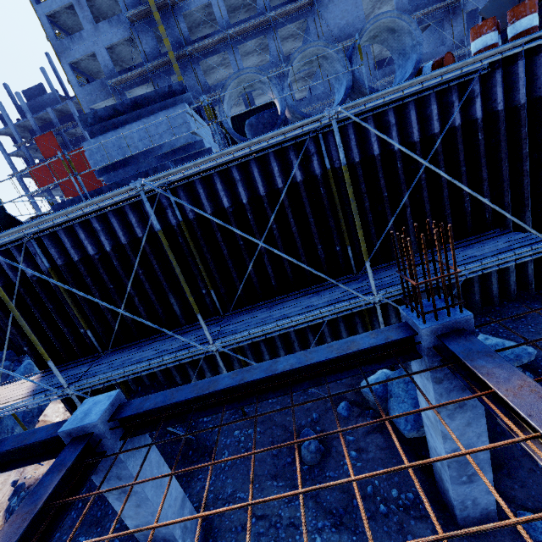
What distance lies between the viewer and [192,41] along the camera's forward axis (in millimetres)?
25703

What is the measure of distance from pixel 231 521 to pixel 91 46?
3714 cm

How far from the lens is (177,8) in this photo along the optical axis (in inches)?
982

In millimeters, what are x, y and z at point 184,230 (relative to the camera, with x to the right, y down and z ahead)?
(-2301, -1066, 7184)

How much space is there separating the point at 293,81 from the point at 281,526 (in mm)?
35604

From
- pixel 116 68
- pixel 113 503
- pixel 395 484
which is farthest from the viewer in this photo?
pixel 116 68

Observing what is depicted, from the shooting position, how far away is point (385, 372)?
632 centimetres

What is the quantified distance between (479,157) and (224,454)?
9.66 m

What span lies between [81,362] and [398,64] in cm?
1260

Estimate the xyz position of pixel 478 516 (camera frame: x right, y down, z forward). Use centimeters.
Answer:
(326, 386, 427)

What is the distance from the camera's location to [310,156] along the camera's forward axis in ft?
22.3

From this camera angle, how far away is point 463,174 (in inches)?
272

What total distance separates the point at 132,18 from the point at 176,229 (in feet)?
96.2

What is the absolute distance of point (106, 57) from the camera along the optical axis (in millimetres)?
26062

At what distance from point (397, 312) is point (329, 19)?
3001 cm

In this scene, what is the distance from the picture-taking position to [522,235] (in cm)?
649

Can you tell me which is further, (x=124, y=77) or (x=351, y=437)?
(x=124, y=77)

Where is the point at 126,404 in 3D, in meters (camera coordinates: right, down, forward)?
(-2.16, 2.00, 4.06)

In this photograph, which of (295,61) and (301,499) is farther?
(295,61)

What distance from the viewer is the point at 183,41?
24281mm

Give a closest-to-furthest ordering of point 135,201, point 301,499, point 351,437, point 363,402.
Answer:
point 301,499 → point 351,437 → point 363,402 → point 135,201

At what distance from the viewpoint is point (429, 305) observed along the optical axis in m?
3.62

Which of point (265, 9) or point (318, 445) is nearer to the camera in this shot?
point (318, 445)
